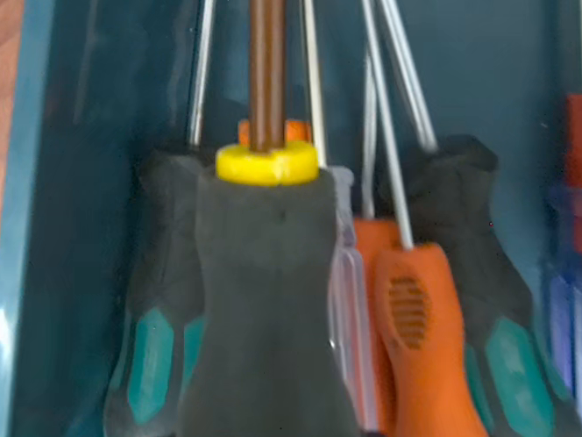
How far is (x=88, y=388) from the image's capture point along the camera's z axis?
0.146m

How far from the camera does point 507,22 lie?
15.7 centimetres

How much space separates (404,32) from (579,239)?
67 millimetres

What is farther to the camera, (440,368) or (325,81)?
(325,81)

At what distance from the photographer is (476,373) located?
0.143 metres

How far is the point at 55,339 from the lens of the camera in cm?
12.3

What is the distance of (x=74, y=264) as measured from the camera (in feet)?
0.414

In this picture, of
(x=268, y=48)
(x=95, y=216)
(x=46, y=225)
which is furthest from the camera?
(x=95, y=216)

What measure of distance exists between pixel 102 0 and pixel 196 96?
4.8 cm

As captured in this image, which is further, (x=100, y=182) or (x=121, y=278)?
(x=121, y=278)

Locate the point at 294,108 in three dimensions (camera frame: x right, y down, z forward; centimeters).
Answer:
(0.1, -2.9, 15.9)

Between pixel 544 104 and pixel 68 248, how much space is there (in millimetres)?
127

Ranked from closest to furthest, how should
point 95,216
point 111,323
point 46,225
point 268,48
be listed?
point 268,48 → point 46,225 → point 95,216 → point 111,323

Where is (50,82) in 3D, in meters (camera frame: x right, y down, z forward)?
(-0.043, -0.023, 0.102)

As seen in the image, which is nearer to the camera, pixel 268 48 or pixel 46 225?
pixel 268 48

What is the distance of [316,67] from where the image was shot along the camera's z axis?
0.512 feet

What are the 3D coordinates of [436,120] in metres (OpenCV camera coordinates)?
(0.040, -0.026, 0.162)

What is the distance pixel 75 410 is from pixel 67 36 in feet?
0.268

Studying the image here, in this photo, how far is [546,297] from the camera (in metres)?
0.167

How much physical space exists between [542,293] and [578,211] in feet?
0.086

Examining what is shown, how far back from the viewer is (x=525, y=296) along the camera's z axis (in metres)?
0.146

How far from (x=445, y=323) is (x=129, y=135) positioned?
0.084 metres

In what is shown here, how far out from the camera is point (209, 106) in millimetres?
161
